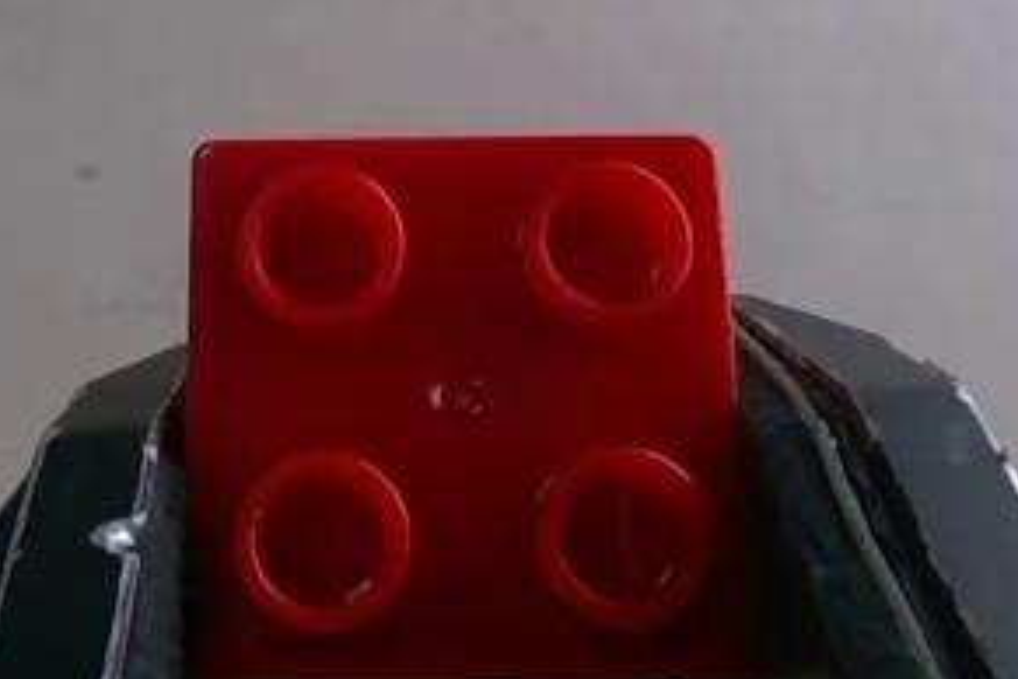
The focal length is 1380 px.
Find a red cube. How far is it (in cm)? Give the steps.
Location: (467, 432)
Endpoints: (186, 415), (735, 408)
Apparent span = √((735 − 186)² + (415 − 408)²) = 549 px
True span ≈ 3.1 cm
Distance from the camera = focal length × true span ÷ apparent span = 1380 × 3.1 ÷ 549 = 7.8 cm
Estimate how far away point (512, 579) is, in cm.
7.6
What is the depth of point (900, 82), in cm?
20.4
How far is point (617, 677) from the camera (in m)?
0.07
